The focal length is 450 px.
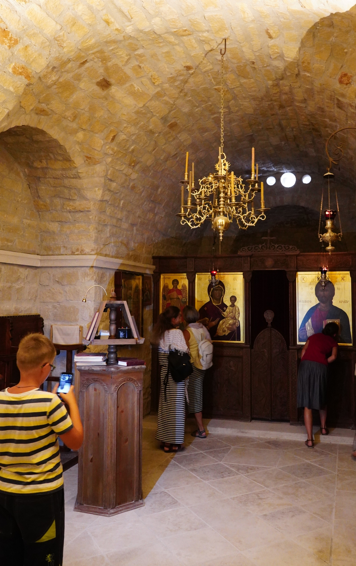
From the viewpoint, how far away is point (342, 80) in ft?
14.8

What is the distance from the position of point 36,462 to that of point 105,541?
66.3 inches

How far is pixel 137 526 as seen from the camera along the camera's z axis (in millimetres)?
3635

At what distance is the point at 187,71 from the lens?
4941mm

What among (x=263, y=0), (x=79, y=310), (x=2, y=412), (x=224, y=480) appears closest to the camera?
(x=2, y=412)

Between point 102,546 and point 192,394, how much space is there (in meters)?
2.90

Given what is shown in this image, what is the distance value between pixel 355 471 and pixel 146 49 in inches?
197

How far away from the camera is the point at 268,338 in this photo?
7000 millimetres

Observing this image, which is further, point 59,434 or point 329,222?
point 329,222

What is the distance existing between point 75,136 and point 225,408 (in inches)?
181

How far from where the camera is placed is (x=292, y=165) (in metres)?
8.73

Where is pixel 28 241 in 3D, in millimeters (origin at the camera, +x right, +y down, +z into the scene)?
(-1877, -521, 5621)

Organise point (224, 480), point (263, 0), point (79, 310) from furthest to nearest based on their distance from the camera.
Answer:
point (79, 310)
point (224, 480)
point (263, 0)

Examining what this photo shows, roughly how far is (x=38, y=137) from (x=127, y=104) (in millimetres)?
1070

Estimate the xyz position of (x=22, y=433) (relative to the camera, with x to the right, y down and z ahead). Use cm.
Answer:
(-72, 70, 208)

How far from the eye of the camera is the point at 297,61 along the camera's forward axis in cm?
462

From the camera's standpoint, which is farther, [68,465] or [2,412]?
[68,465]

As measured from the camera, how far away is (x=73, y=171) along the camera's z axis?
17.4 feet

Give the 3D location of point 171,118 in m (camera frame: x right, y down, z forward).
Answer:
(-0.08, -2.12, 5.77)

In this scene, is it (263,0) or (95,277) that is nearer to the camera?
(263,0)

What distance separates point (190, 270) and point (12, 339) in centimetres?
316

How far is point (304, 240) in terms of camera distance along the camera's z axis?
1116 cm

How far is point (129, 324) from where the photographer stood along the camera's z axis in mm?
4066
